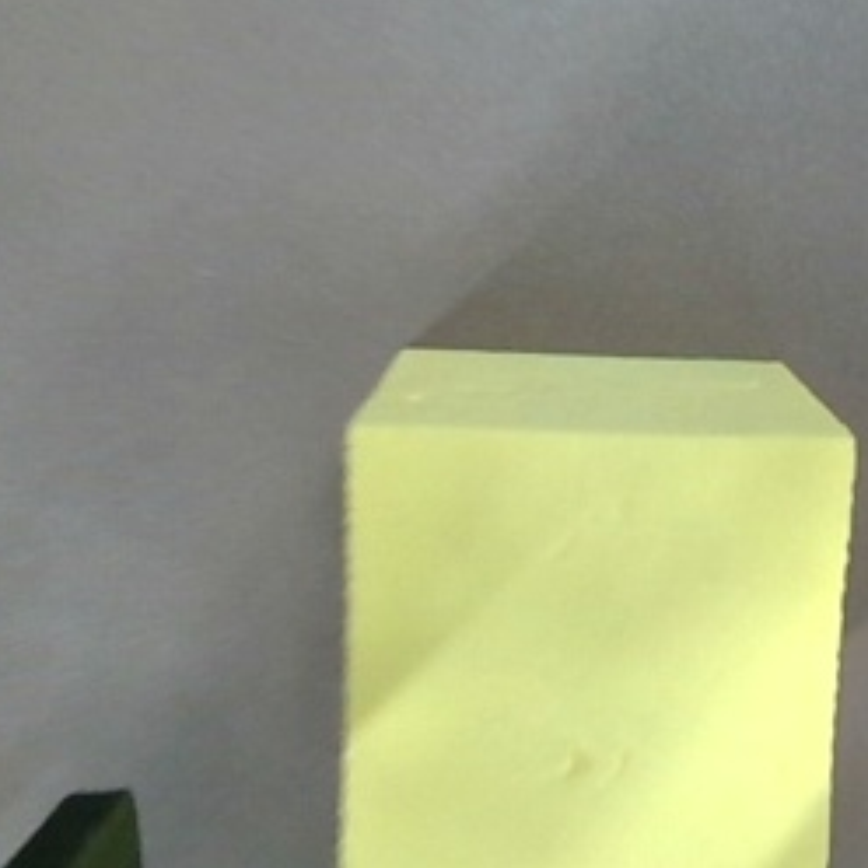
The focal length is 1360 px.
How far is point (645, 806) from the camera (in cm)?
16.9
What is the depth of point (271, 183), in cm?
21.8
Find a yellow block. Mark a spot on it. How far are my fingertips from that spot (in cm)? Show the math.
Where the fingertips would meet: at (542, 810), depth ~ 16.4 cm
Yellow block: at (596, 540), depth ~ 16.5 cm
Forward = object depth - fingertip depth = 16.5 - 16.4 = 0.1 cm
Right of the fingertips ~ 0.7 cm
Down from the fingertips ~ -3.3 cm
Straight-line distance = sqrt(forward**2 + right**2 + down**2) = sqrt(0.1**2 + 0.7**2 + (-3.3)**2) = 3.4 cm
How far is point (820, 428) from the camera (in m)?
0.173
